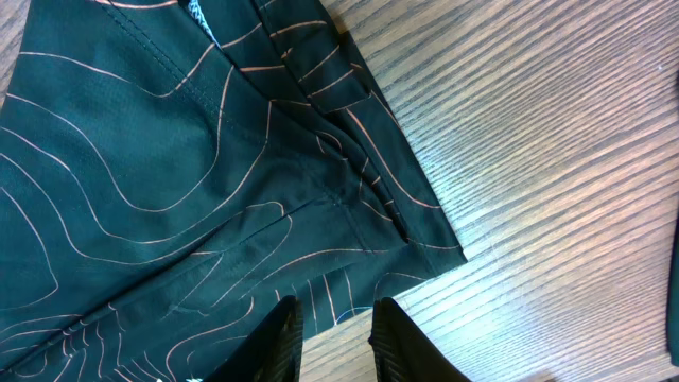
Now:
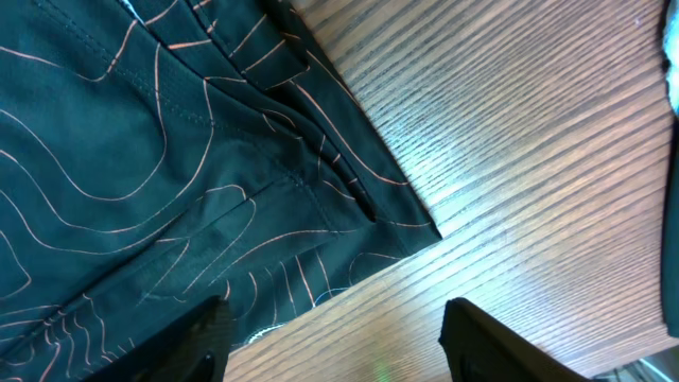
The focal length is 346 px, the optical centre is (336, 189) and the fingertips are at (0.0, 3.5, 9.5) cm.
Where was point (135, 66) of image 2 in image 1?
[204, 85]
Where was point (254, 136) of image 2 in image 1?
[300, 155]
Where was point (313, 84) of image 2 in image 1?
[363, 110]
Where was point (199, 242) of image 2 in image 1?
[233, 256]
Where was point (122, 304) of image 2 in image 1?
[147, 315]
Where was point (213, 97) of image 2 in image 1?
[274, 118]
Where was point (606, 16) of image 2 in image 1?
[632, 61]
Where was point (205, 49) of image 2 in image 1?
[276, 73]
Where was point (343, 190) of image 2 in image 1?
[380, 211]
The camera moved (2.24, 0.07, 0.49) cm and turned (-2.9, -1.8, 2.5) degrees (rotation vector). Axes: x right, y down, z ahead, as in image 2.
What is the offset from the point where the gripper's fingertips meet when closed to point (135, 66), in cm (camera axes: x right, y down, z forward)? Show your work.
In image 1: (204, 85)
Lens distortion: small
Without the rotation = (204, 85) rotated by (2.9, 1.8, -2.5) degrees = (209, 73)
Shift in x = 209 - 135 = 74 px
Pixels from centre = 209 - 336 = -127 px
Depth = (focal length · move right - pixels from centre · move ahead) / shift = (346 · 2.24 - (-127) · 0.49) / 74 = (775.04 - (-62.23)) / 74 = 837.27 / 74 = 11.3 cm
Right of the camera ≈ -6.7 cm
Down from the camera ≈ -4.1 cm
From the fingertips = (right, down, depth) - fingertips = (-6.7, -4.1, 11.3) - (0.0, 3.5, 9.5) = (-6.7, -7.6, 1.8) cm
Between the fingers? no
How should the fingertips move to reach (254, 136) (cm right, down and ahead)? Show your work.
In image 1: (300, 155)
Lens distortion: small
Without the rotation = (300, 155) rotated by (2.9, 1.8, -2.5) degrees = (309, 139)
Shift in x = 309 - 254 = 55 px
Pixels from centre = 309 - 336 = -27 px
Depth = (focal length · move right - pixels from centre · move ahead) / shift = (346 · 2.24 - (-27) · 0.49) / 55 = (775.04 - (-13.23)) / 55 = 788.27 / 55 = 14.3 cm
Right of the camera = (x - centre x) · depth / focal length = (254 - 336) · 14.3 / 346 = -3.4 cm
Down from the camera = (y - centre y) · depth / focal length = (136 - 189) · 14.3 / 346 = -2.2 cm
From the fingertips = (right, down, depth) - fingertips = (-3.4, -2.2, 14.3) - (0.0, 3.5, 9.5) = (-3.4, -5.7, 4.8) cm
Between the fingers? no
